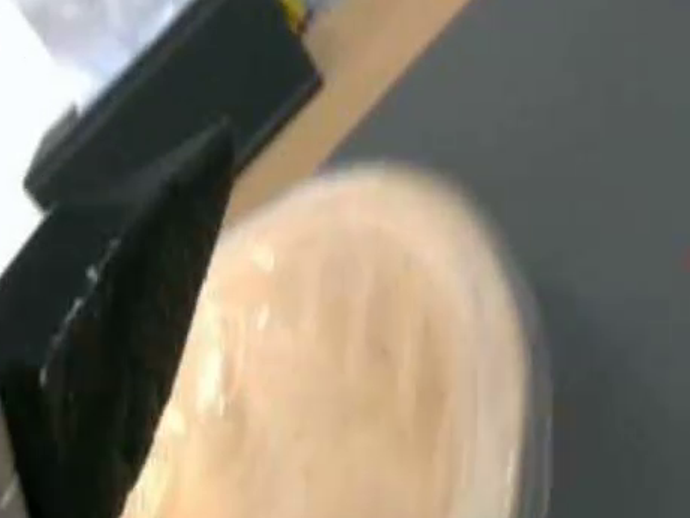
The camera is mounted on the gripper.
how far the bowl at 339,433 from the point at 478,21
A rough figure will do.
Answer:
about 10 inches
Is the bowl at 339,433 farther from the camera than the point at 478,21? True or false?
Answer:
false
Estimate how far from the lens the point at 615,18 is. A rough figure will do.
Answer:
about 12 inches
